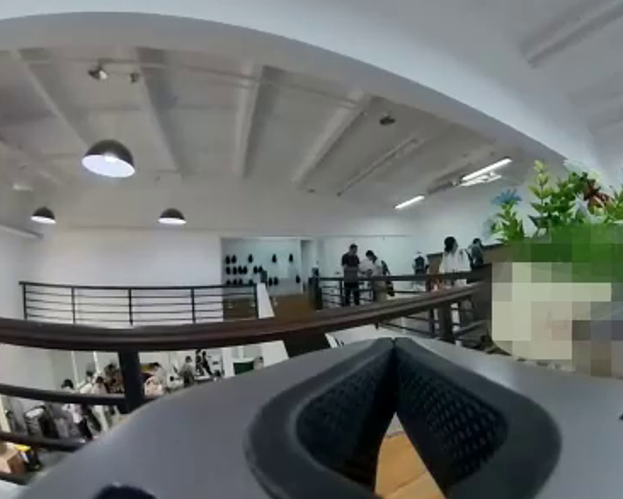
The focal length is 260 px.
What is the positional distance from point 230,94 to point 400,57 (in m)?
3.248

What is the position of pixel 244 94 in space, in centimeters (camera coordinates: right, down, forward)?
(-112.4, -225.7, 356.8)

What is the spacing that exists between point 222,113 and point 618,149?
23.509ft

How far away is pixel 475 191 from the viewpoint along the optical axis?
5.265m

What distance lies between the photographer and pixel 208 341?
816mm

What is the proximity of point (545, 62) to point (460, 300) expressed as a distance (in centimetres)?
331.1

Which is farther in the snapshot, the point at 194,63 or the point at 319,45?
the point at 194,63

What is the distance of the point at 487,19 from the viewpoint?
5.399ft

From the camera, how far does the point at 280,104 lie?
12.663 ft

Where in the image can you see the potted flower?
[577,203]

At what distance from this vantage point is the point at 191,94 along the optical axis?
351.6cm

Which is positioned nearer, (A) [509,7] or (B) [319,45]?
(B) [319,45]

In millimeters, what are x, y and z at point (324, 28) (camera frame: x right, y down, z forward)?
(-10, -1064, 1005)

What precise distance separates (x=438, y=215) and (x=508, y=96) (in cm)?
491.9

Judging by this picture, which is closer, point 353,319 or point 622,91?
point 353,319

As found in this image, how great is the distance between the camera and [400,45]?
3.785 ft

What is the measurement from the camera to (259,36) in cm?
92.6

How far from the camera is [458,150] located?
4.491 meters
